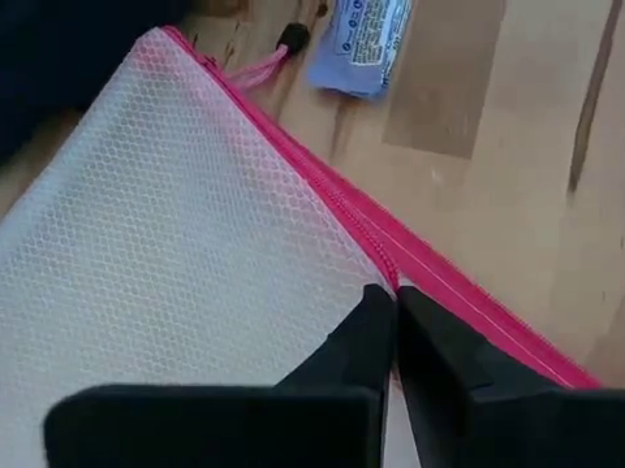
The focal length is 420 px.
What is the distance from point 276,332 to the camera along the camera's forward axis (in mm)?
191

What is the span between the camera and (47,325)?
222mm

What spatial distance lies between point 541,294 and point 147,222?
19.5cm

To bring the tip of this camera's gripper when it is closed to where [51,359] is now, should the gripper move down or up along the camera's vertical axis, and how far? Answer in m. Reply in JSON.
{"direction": "down", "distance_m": 0.042}

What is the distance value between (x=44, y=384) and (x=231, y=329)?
99mm

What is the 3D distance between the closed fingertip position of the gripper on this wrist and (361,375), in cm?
4.8

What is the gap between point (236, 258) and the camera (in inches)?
8.01

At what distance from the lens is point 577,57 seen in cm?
21.3

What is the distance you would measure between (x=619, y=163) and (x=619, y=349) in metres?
0.092

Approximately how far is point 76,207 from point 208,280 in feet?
0.269

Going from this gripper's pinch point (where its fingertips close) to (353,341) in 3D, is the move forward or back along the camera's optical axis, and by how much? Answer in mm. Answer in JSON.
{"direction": "back", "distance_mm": 34}

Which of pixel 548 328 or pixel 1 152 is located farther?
pixel 1 152

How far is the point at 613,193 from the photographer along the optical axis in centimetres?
19.4

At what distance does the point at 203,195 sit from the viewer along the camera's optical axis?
0.696ft

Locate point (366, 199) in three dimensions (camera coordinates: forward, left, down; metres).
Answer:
(0.215, -0.028, -0.018)

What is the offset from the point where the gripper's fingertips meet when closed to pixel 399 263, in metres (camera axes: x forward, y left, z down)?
(0.094, -0.022, -0.006)

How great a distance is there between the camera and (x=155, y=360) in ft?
0.683

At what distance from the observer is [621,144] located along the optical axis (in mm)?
199

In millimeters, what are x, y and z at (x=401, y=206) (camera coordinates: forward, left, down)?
(213, -46, -14)

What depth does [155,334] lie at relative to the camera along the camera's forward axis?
0.688 feet

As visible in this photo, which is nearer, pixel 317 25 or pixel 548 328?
pixel 548 328

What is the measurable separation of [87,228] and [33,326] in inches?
2.20

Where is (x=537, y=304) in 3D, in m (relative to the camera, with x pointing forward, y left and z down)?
(0.187, -0.105, 0.033)

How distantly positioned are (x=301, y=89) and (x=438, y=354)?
0.665ft
